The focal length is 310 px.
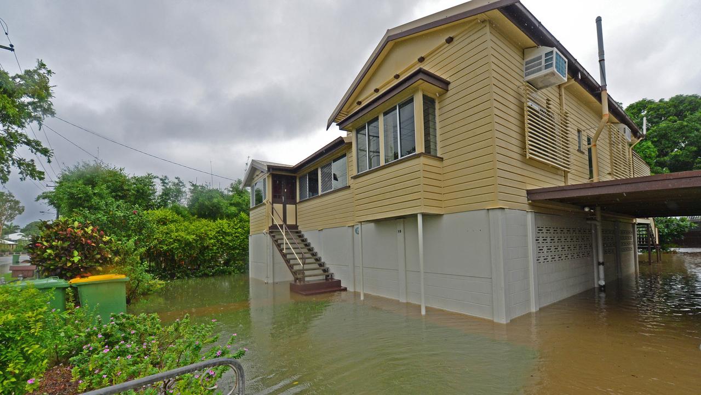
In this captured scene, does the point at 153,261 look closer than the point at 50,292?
No

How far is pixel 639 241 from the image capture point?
59.1ft

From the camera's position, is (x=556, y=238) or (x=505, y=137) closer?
(x=505, y=137)

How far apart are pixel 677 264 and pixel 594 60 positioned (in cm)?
1189

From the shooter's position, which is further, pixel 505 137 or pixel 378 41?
pixel 378 41

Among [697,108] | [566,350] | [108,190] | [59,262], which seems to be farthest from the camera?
[697,108]

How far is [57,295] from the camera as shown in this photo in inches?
197

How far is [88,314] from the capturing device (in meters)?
5.09

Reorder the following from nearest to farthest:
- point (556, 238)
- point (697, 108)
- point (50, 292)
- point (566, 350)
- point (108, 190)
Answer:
1. point (50, 292)
2. point (566, 350)
3. point (556, 238)
4. point (108, 190)
5. point (697, 108)

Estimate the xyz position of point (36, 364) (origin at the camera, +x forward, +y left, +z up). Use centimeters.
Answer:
(245, 245, -130)

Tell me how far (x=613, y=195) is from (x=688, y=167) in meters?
27.7

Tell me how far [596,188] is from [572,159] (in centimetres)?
357

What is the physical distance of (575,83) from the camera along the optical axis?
9148 millimetres

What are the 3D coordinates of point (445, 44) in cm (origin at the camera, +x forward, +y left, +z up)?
(770, -234, 377)

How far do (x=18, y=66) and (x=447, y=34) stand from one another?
14.4 metres

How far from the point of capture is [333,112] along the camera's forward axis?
12000 millimetres

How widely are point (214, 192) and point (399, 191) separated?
19244 millimetres

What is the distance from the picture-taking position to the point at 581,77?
913cm

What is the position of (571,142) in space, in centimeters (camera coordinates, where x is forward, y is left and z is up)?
(925, -653, 161)

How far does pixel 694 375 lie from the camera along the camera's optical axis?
3857mm

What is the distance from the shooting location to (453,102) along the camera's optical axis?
24.1ft

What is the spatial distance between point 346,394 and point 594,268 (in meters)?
10.1

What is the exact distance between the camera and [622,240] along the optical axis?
12617 millimetres
